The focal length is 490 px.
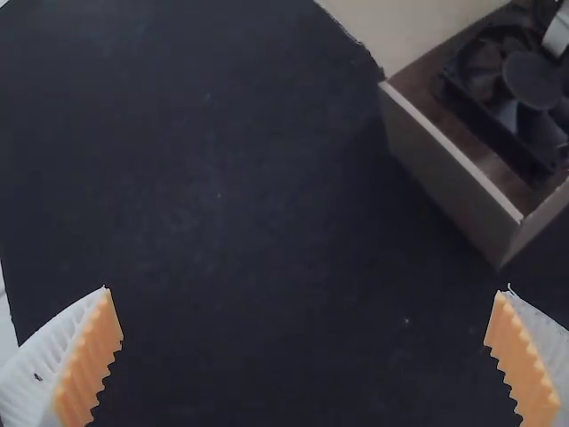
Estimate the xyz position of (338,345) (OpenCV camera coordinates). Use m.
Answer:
(0.022, 0.085, 0.332)

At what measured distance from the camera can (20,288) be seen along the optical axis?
1.359ft

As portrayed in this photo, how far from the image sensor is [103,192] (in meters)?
0.429

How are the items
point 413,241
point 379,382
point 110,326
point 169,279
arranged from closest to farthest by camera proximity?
point 110,326
point 379,382
point 413,241
point 169,279

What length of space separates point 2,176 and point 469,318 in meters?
0.525

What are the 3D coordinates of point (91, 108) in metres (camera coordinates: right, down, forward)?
(-0.237, -0.125, 0.479)

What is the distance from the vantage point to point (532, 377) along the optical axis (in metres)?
0.096

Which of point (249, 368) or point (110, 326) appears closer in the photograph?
point (110, 326)

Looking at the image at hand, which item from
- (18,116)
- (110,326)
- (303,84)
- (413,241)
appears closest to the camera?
(110,326)

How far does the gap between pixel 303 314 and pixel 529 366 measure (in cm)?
25.5

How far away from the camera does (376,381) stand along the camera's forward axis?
317 mm

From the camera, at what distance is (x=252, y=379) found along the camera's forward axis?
13.20 inches

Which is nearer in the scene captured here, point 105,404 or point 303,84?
point 105,404

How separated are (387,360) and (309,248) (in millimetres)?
101

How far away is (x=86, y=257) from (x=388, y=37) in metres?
0.316

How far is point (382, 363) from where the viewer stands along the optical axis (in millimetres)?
321

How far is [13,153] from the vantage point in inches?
19.34

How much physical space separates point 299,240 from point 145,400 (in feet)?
0.582

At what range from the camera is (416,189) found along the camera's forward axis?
0.363 meters

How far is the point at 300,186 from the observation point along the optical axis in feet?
1.263

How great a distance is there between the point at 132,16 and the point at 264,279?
1.286 feet

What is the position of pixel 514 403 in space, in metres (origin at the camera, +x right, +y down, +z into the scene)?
(0.142, 0.124, 0.287)

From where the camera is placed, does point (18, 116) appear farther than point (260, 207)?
Yes
